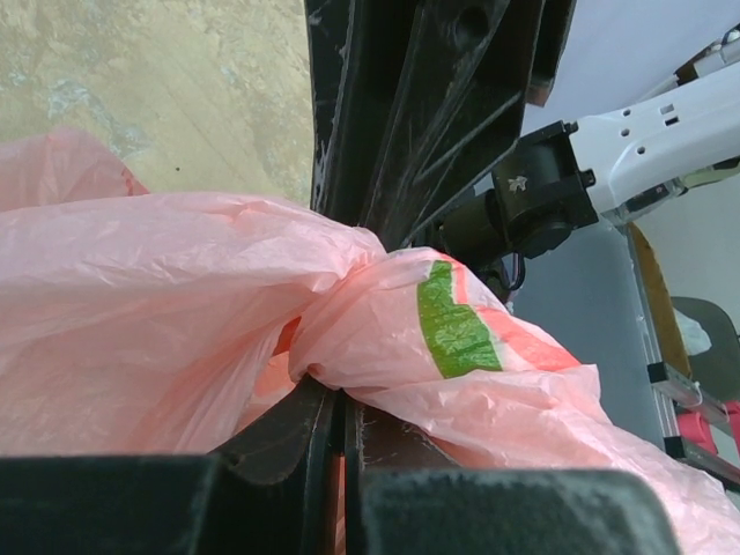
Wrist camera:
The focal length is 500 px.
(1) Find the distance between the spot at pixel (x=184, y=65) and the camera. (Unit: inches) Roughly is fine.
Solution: 14 in
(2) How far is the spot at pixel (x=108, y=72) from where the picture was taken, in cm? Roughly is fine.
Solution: 31 cm
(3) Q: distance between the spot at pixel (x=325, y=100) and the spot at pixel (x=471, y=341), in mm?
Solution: 83 mm
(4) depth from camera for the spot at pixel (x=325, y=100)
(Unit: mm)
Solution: 141 mm
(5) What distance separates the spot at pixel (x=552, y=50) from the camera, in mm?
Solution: 161 mm
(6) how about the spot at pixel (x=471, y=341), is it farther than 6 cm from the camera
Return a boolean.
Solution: true
